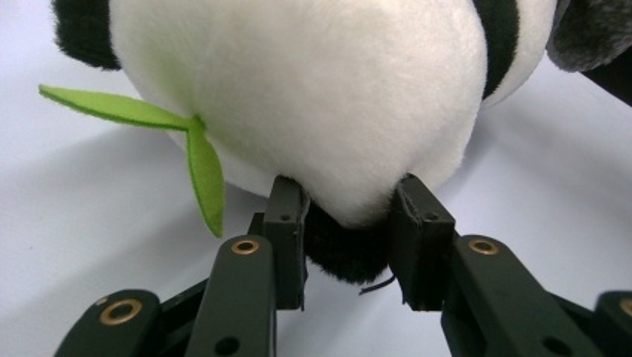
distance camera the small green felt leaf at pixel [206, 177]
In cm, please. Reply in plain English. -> The camera is 10.0 cm from the small green felt leaf at pixel [206, 177].
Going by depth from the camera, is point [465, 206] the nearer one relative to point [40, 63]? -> nope
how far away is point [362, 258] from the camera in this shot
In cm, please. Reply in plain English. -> About 9.5 cm.
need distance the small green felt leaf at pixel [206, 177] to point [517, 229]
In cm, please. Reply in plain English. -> Roughly 19.8 cm in a straight line.
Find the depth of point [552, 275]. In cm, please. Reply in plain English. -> Its depth is about 19.1 cm.
